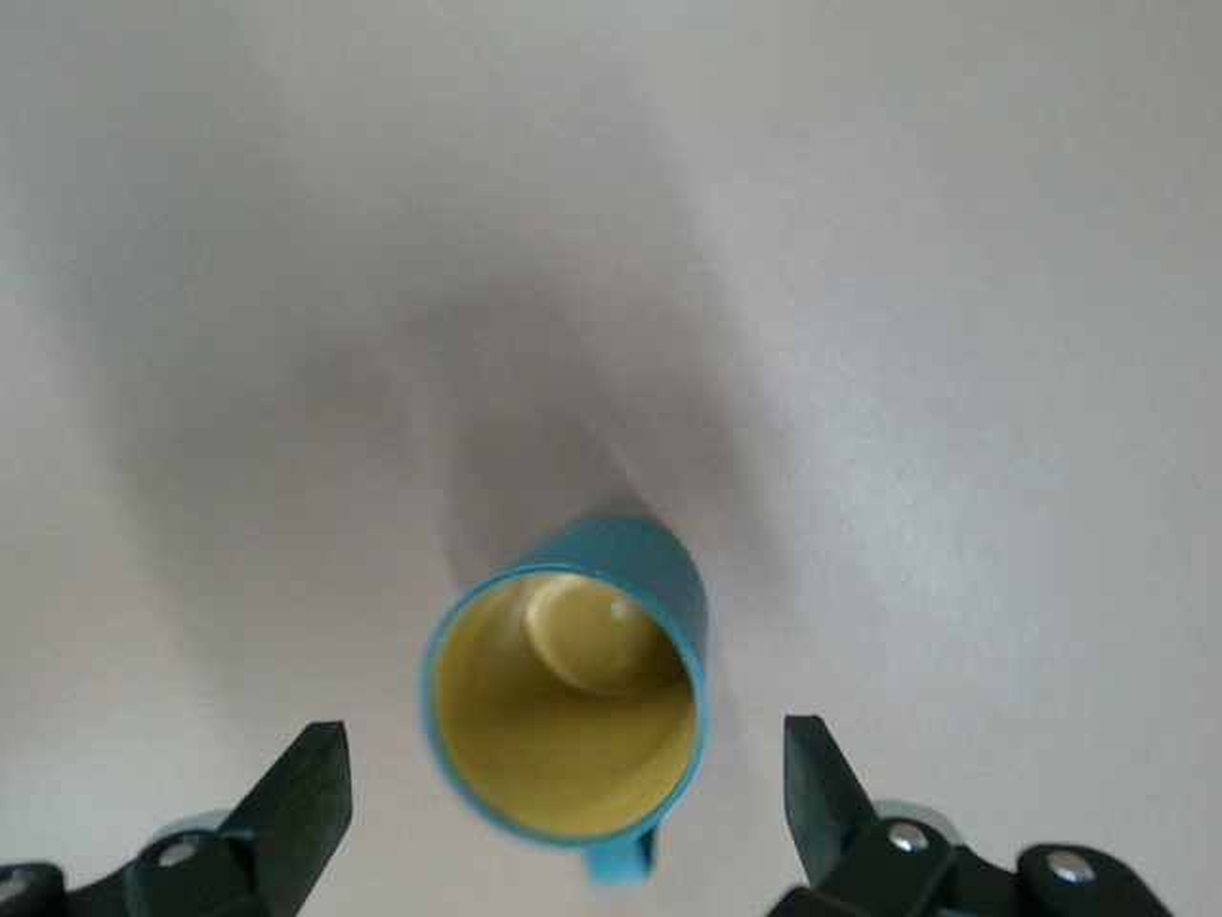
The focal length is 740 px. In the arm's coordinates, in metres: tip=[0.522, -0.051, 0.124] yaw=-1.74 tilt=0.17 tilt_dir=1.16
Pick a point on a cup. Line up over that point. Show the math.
Cup: at (562, 679)
Where the gripper would land: (636, 595)
Gap right in the image ≈ -0.027 m
Gap up in the image ≈ -0.031 m
Image right, in the arm's axes = (cos(yaw), sin(yaw)) = (cos(-1.74), sin(-1.74)) = (-0.168, -0.986)
Image up, in the arm's axes = (-sin(yaw), cos(yaw)) = (0.986, -0.168)
Move = gap right × image right + gap up × image up = -0.027 × (-0.168, -0.986) + (-0.031) × (0.986, -0.168) = (-0.026, 0.032) m
New position = tip + move = (0.522, -0.051) + (-0.026, 0.032) = (0.496, -0.019) m
Length of the move = √((-0.026)² + 0.032²) = 0.041 m
Lined up before the move (within 0.02 m)? 0.041 ≥ 0.02, so no
